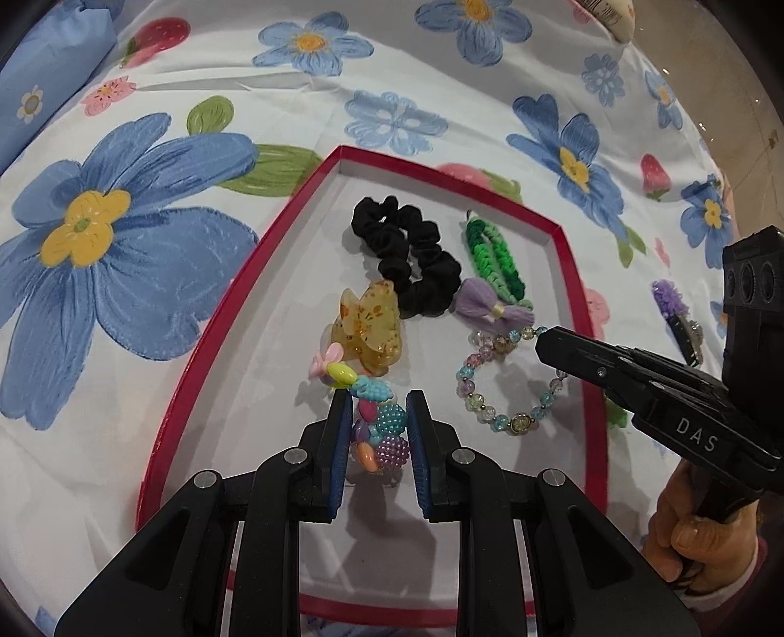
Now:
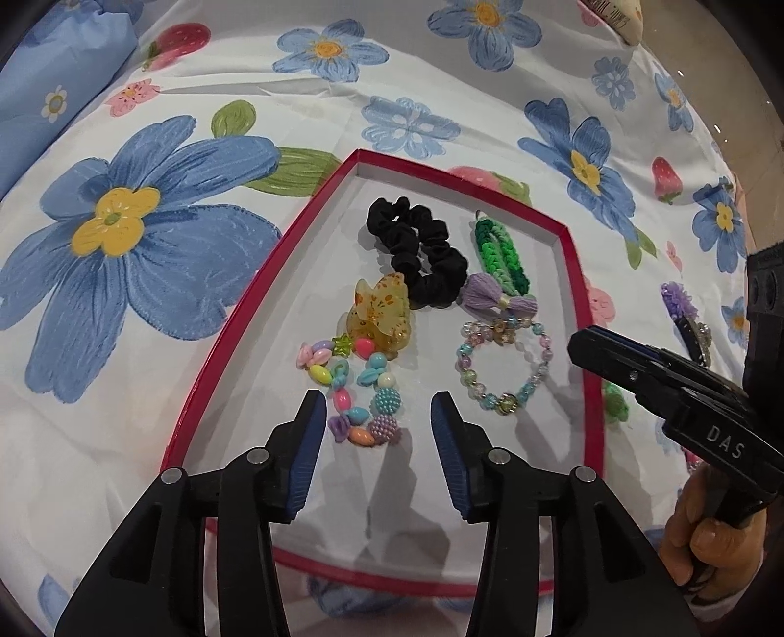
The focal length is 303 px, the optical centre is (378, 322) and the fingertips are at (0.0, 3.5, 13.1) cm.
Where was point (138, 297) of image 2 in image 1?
[106, 312]
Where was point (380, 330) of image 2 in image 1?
[369, 345]
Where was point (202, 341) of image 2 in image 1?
[174, 360]
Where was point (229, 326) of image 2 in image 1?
[204, 340]
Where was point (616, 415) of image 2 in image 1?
[616, 422]
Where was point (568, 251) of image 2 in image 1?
[562, 251]
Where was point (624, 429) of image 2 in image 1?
[625, 436]
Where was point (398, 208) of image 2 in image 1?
[385, 207]
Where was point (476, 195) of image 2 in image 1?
[465, 193]
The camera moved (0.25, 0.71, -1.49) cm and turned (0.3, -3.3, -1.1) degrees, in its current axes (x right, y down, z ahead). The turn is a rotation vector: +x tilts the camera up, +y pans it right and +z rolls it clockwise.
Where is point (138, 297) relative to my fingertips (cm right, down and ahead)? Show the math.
Match in image 1: (106, 312)
Lens distortion: too large to triangulate
Depth by eye ≈ 13.9 cm
Right of the camera ≈ -14.3 cm
Down from the camera ≈ -1.5 cm
Offset = (right, down, depth) − fingertips = (-14.3, -1.5, 13.9) − (0.0, 3.5, 13.1) = (-14.3, -5.0, 0.8) cm
Would closing now pinch that exact spot? no
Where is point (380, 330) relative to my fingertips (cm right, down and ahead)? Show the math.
Match in image 1: (369, 345)
Lens distortion: small
Without the rotation = (369, 345) rotated by (-0.3, 3.3, 1.1) degrees = (386, 347)
Disparity in y = 347 − 330 = 17 px
Pixels from centre = 347 − 322 = 25 px
Depth = (focal length × move down − pixels from centre × move ahead) ÷ disparity = (303 × 0.71 − 25 × (-1.49)) ÷ 17 = (215.13 − (-37.25)) ÷ 17 = 252.38 ÷ 17 = 14.8 cm
Right of the camera = (x − centre x) × depth ÷ focal length = (380 − 378) × 14.8 ÷ 303 = 0.1 cm
Down from the camera = (y − centre y) × depth ÷ focal length = (330 − 322) × 14.8 ÷ 303 = 0.4 cm
Offset = (right, down, depth) − fingertips = (0.1, 0.4, 14.8) − (0.0, 3.5, 13.1) = (0.1, -3.1, 1.7) cm
Would closing now pinch that exact spot? no
